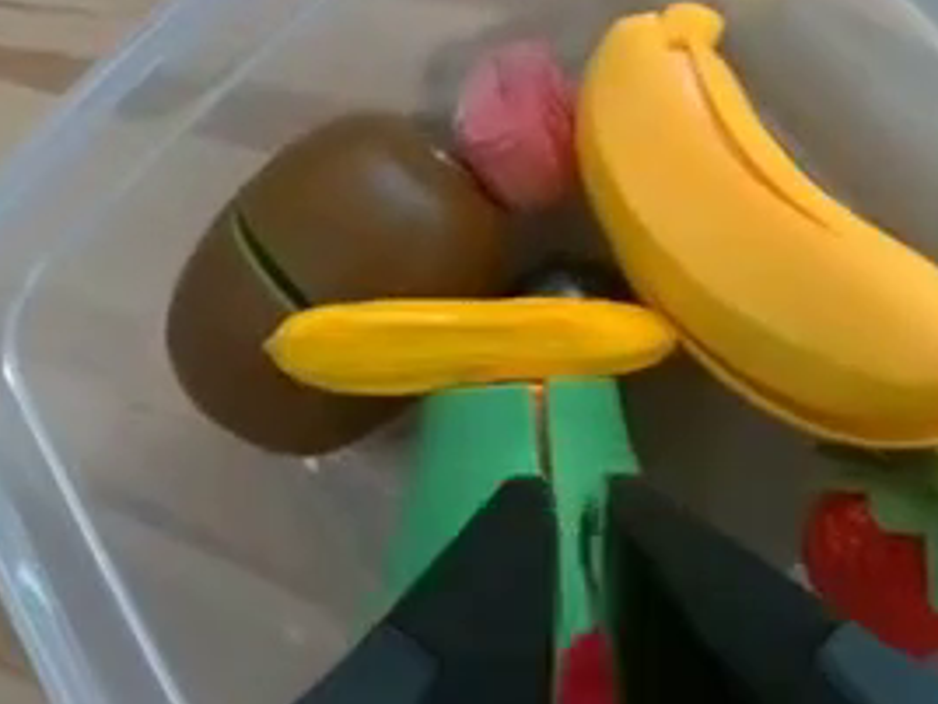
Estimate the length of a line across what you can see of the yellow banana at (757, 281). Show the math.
Physical span ≈ 3.4 cm
Edges: (689, 350), (835, 204)
Span in the image = √((835 - 689)² + (350 - 204)²) = 206 px
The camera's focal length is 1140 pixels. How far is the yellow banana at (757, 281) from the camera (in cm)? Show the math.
Depth = focal length · physical span / span in the image = 1140 · 3.4 / 206 = 18.8 cm
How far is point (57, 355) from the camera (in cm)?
27.7
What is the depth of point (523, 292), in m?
0.205
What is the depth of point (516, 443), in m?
0.176
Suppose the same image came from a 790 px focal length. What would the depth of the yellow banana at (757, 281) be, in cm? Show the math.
Depth = focal length · physical span / span in the image = 790 · 3.4 / 206 = 13.0 cm
